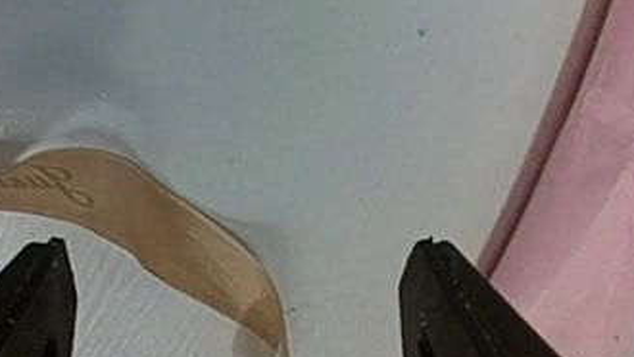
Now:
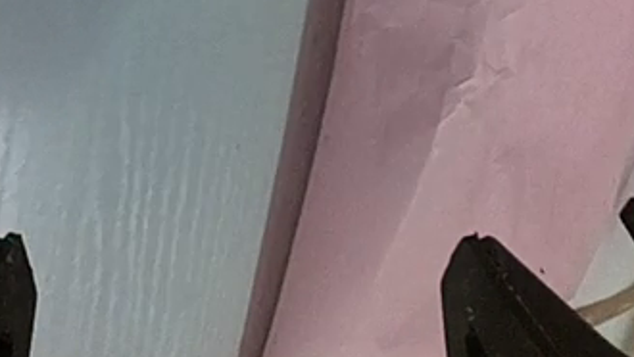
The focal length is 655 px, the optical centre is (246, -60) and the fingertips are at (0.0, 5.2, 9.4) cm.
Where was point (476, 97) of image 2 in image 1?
out of view
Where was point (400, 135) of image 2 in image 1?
[593, 185]
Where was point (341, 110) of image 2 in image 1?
[559, 165]
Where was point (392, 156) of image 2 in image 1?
[587, 197]
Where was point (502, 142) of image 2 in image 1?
[632, 218]
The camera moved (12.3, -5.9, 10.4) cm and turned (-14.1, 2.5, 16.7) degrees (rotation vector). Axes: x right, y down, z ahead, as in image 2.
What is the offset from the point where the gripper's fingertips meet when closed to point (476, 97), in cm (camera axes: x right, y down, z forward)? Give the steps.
Same point in image 1: out of view, so can't triangulate
Depth by eye ≈ 18.2 cm
Right of the camera ≈ 6.8 cm
Down from the camera ≈ 4.6 cm
Offset = (right, down, depth) - fingertips = (6.8, 4.6, 18.2) - (0.0, 5.2, 9.4) = (6.8, -0.6, 8.8) cm
Between the fingers? no
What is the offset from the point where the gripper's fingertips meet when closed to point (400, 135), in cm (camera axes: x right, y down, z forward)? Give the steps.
Same point in image 1: (593, 185)
Lens distortion: too large to triangulate
Depth by eye ≈ 18.4 cm
Right of the camera ≈ 4.5 cm
Down from the camera ≈ 5.8 cm
Offset = (right, down, depth) - fingertips = (4.5, 5.8, 18.4) - (0.0, 5.2, 9.4) = (4.5, 0.6, 9.0) cm
Between the fingers? no
